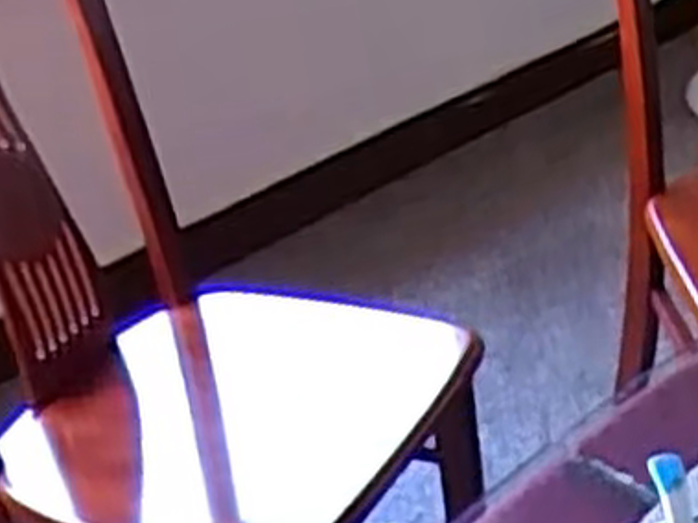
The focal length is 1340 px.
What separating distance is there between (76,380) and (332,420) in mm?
361

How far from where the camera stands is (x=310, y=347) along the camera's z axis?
1692mm

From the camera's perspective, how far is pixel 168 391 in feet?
5.64

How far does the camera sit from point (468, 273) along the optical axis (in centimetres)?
251.3

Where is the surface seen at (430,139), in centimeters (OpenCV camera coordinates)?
(17.3, -25.9, 283.9)

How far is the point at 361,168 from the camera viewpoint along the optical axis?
2.71 m

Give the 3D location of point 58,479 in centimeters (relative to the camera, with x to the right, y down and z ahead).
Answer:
(-29.7, 22.8, 147.5)

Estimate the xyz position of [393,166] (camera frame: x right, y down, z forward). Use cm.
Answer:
(9.4, -19.6, 278.4)

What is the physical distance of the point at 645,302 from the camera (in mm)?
1965

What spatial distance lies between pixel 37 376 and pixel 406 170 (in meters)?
1.32

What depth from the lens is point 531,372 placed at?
2.21 m

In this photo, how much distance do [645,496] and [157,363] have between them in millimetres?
968

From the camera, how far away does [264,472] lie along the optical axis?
1.89 metres

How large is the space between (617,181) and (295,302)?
1089mm

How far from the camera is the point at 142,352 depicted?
1.69 metres

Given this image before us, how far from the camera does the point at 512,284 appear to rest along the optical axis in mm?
2493
